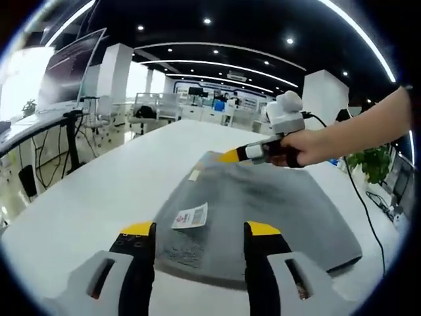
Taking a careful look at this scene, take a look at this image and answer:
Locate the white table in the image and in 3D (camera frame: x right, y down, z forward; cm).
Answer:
(98, 191), at (-18.0, 5.2, 18.0)

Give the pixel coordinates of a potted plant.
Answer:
(375, 161)

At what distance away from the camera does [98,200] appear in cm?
16.3

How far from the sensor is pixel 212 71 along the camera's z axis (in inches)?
196.72

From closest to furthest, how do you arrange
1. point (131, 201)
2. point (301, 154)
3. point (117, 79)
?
point (131, 201) → point (301, 154) → point (117, 79)

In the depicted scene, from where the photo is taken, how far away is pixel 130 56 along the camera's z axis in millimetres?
3051

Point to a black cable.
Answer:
(362, 203)

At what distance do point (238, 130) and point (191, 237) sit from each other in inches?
34.03

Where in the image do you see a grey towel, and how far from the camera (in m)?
(269,204), 0.230 m

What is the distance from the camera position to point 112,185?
8.02 inches

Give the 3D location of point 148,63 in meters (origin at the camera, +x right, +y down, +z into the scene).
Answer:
(-2.437, -4.085, 4.484)

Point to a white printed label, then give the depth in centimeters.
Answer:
(191, 216), 15.4 centimeters

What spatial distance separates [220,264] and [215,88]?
6.045 m

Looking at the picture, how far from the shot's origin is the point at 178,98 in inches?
101.89

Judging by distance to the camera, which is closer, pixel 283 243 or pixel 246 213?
pixel 283 243

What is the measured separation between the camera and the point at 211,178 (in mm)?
290

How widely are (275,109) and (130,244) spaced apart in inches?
11.12

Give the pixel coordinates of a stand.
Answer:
(71,139)

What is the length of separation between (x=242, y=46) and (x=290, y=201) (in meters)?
4.130

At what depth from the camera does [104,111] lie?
2.318 metres

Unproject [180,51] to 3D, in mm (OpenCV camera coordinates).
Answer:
(-891, -3819, 3722)

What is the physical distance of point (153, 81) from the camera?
15.979 feet

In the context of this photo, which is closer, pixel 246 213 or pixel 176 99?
pixel 246 213
